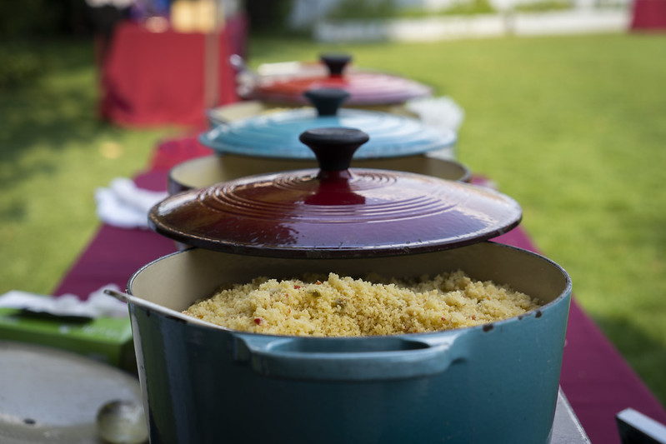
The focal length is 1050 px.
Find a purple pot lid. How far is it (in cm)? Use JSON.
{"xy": [336, 208], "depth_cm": 82.6}
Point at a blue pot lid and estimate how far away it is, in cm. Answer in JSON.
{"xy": [324, 114], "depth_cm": 113.2}
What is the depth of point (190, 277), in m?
0.864
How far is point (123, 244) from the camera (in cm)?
146.9
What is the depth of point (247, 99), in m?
1.480
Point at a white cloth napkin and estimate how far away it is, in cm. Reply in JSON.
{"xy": [126, 203], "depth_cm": 157.3}
